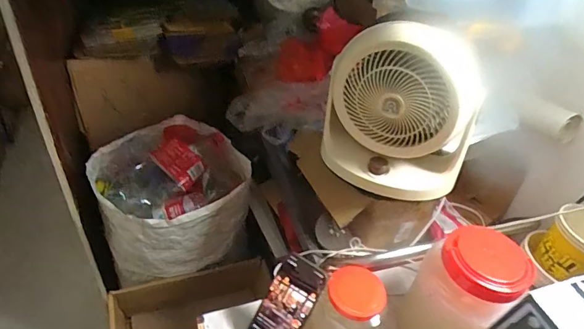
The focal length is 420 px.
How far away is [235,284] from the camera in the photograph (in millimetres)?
1163

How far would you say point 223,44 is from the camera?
1.180 m

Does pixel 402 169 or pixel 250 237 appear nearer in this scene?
pixel 402 169

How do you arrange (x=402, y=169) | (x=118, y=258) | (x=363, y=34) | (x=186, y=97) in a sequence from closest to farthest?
(x=363, y=34) → (x=402, y=169) → (x=118, y=258) → (x=186, y=97)

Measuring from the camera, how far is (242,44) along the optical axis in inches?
46.55

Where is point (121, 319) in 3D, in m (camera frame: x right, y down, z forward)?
(-0.482, 0.438, 1.177)

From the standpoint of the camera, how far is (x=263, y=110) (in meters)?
1.009

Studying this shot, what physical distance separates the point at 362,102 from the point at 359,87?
0.096 feet

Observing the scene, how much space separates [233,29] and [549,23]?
850 millimetres

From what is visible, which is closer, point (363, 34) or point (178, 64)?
point (363, 34)

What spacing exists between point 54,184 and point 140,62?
4.043 ft

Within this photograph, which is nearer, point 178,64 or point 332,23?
point 332,23

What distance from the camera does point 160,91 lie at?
47.78 inches

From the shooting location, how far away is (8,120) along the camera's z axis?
205.8cm

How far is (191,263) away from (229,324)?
40.9cm

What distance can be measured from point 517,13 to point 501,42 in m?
0.053

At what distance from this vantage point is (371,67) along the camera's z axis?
62.3 centimetres

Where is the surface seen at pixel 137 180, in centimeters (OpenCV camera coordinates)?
(-38.3, 4.1, 103.2)

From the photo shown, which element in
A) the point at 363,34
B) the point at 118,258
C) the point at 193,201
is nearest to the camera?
the point at 363,34

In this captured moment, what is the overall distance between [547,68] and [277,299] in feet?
1.983

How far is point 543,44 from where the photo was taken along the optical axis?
2.260 ft

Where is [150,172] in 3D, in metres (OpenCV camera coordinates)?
(-0.352, 0.021, 1.032)

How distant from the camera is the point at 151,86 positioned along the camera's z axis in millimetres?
1176
